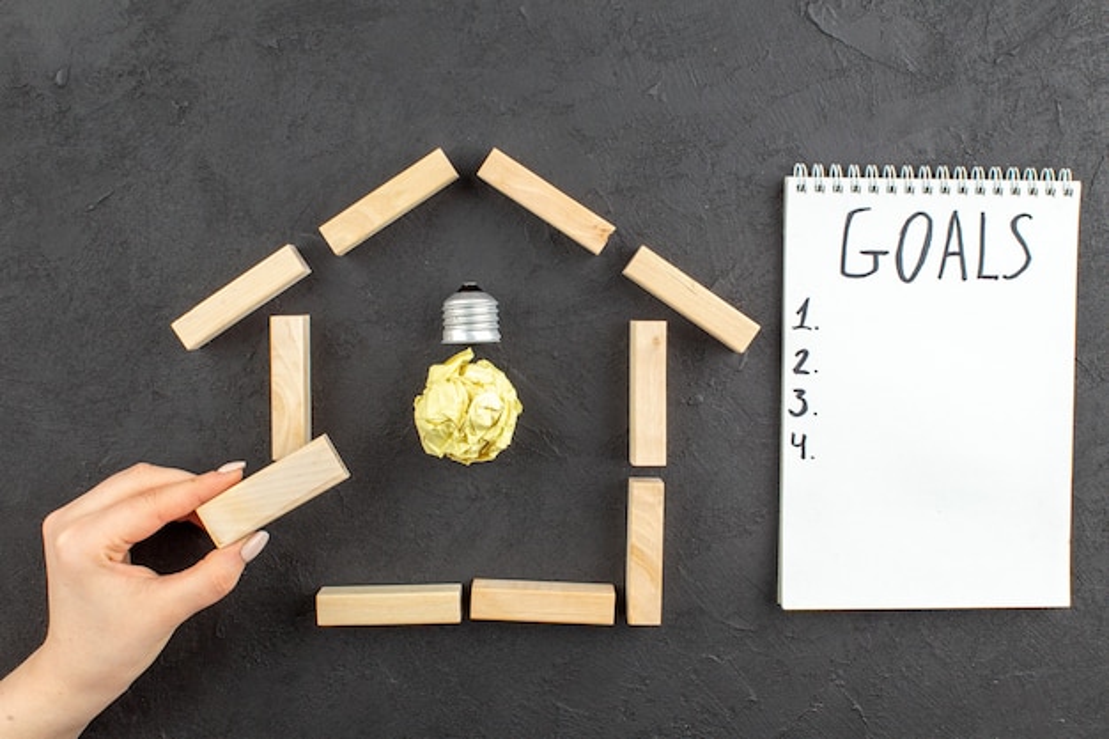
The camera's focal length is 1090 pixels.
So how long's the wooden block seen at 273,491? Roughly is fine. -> 70 millimeters
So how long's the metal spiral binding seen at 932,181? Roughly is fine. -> 142 millimeters
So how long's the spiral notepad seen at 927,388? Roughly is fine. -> 225 millimeters
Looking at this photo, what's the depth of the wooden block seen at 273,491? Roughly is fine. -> 511 millimeters
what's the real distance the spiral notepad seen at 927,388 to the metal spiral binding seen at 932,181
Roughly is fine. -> 106 millimeters
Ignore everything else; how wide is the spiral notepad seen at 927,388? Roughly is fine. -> 150 millimeters
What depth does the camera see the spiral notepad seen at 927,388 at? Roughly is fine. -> 560 millimeters
